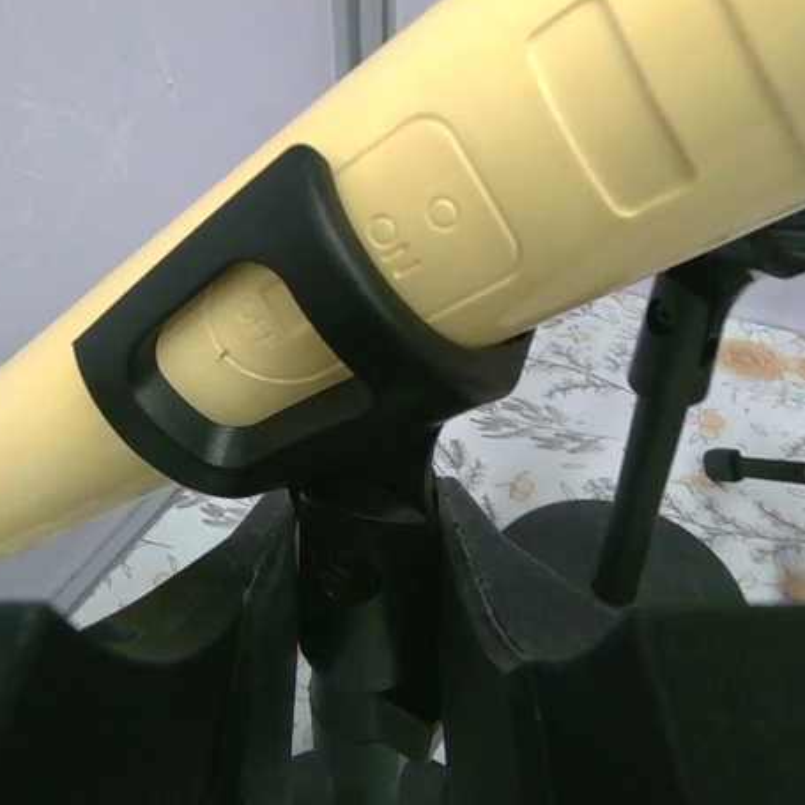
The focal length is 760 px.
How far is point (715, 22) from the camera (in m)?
0.062
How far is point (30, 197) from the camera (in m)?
0.299
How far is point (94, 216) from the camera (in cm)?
33.2
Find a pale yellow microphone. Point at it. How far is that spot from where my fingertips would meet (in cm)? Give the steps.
Where the fingertips would meet: at (374, 484), depth ≈ 14.9 cm
Pale yellow microphone: at (623, 101), depth ≈ 6.6 cm
Forward = object depth − fingertip depth = 6.6 − 14.9 = -8.3 cm
Right of the fingertips ≈ 2.3 cm
Down from the fingertips ≈ -4.4 cm
Straight-line distance = √(forward² + right² + down²) = √((-8.3)² + 2.3² + (-4.4)²) = 9.7 cm
